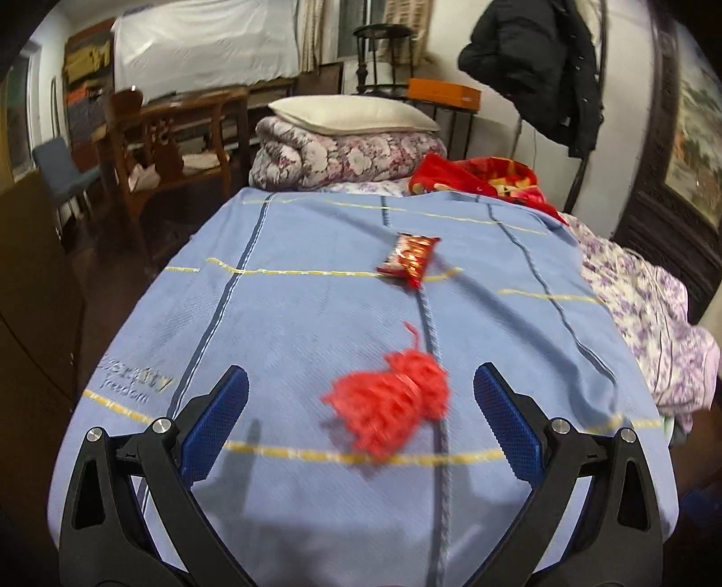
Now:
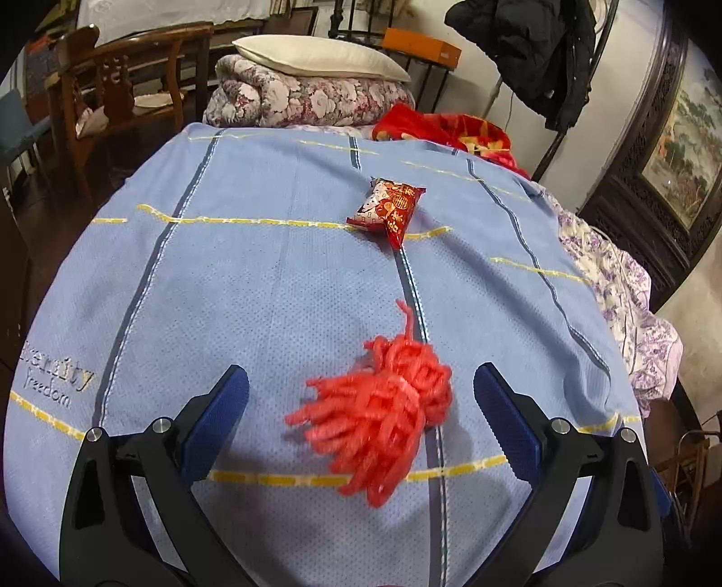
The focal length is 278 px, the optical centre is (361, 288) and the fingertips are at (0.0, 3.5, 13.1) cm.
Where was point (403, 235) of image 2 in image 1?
[422, 277]
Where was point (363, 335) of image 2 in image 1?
[386, 354]
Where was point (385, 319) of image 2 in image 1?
[405, 344]
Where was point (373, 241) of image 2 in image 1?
[398, 285]
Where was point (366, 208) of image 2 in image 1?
[391, 259]
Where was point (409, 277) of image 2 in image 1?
[426, 310]
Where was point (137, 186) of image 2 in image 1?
[203, 242]
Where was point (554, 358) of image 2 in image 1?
[557, 368]
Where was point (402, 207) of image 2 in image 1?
[420, 256]
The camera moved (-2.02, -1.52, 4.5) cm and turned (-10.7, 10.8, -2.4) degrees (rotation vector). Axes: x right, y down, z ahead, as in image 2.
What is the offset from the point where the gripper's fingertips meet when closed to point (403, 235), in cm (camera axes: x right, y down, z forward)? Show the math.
In image 1: (422, 277)
Lens distortion: small
Without the rotation = (422, 277) rotated by (10.7, -10.8, 2.4) degrees = (371, 226)
Parallax in x = 371 - 403 = -32 px
Pixels from centre = 371 - 361 = 10 px
Depth = (focal length * move right - pixels from centre * move ahead) / parallax = (278 * (-2.02) - 10 * 4.5) / (-32) = (-561.56 - 45) / (-32) = -606.56 / (-32) = 19.0 cm
Right of the camera = (x - centre x) * depth / focal length = (403 - 361) * 19.0 / 278 = 2.9 cm
Down from the camera = (y - centre y) * depth / focal length = (235 - 288) * 19.0 / 278 = -3.6 cm
Offset = (right, down, depth) - fingertips = (2.9, -3.6, 19.0) - (0.0, 3.5, 13.1) = (2.9, -7.1, 5.9) cm
Between the fingers? no
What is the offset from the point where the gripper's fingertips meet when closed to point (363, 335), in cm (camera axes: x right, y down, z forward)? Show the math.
In image 1: (386, 354)
Lens distortion: small
Without the rotation = (386, 354) rotated by (10.7, -10.8, 2.4) degrees = (332, 301)
Parallax in y = 301 - 335 = -34 px
Pixels from centre = 301 - 288 = 13 px
Depth = (focal length * move down - pixels from centre * move ahead) / parallax = (278 * (-1.52) - 13 * 4.5) / (-34) = (-422.56 - 58.5) / (-34) = -481.06 / (-34) = 14.1 cm
Right of the camera = (x - centre x) * depth / focal length = (363 - 361) * 14.1 / 278 = 0.1 cm
Down from the camera = (y - centre y) * depth / focal length = (335 - 288) * 14.1 / 278 = 2.4 cm
Offset = (right, down, depth) - fingertips = (0.1, 2.4, 14.1) - (0.0, 3.5, 13.1) = (0.1, -1.1, 1.0) cm
Between the fingers? maybe
